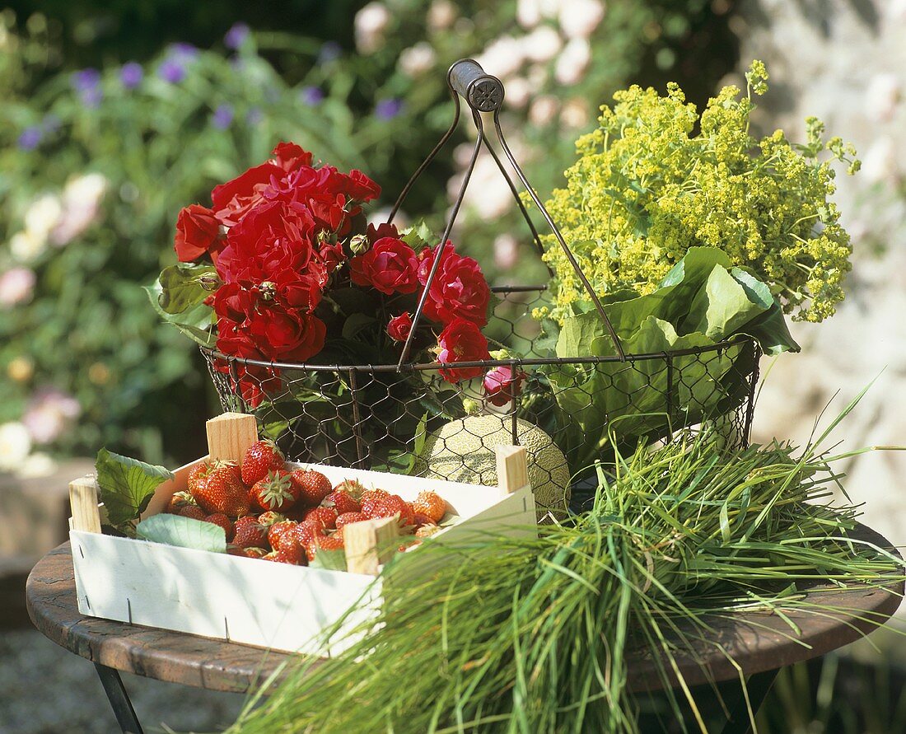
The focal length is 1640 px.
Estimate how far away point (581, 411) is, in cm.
138.9
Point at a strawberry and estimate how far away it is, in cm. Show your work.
Position in the image: (222, 490)
Opposite edges: (208, 467), (238, 516)
Apparent size = √((238 − 208)² + (516 − 467)²) = 57 px
Physical size ≈ 4.6 cm
Depth = focal length × physical size / apparent size = 1640 × 4.6 / 57 = 132.4 cm
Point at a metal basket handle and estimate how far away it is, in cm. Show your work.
Position in the image: (491, 102)
Opposite edges: (455, 62), (622, 361)
Apparent size = √((622 − 455)² + (361 − 62)²) = 342 px
Physical size ≈ 27.4 cm
Depth = focal length × physical size / apparent size = 1640 × 27.4 / 342 = 131.4 cm
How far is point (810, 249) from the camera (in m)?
1.40
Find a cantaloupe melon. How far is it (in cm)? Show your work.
Position in the image: (480, 458)
Opposite edges: (426, 440), (569, 476)
Apparent size = √((569 − 426)² + (476 − 440)²) = 147 px
Physical size ≈ 12.2 cm
Depth = focal length × physical size / apparent size = 1640 × 12.2 / 147 = 136.1 cm
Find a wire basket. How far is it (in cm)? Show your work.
Position in the image: (533, 404)
Opposite edges: (216, 386), (754, 372)
Apparent size = √((754 − 216)² + (386 − 372)²) = 538 px
Physical size ≈ 45.7 cm
Depth = focal length × physical size / apparent size = 1640 × 45.7 / 538 = 139.3 cm
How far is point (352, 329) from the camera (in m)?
1.40
